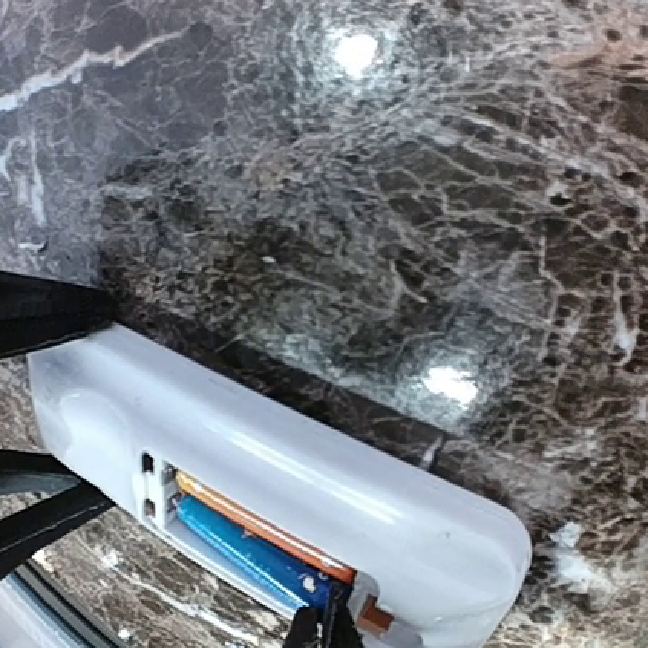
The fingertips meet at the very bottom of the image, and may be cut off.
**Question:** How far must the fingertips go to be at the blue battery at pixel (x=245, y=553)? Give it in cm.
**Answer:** 2.1 cm

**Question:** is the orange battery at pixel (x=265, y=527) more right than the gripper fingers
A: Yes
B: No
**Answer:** B

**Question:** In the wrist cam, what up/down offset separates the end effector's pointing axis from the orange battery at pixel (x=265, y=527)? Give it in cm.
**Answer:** Up 1.6 cm

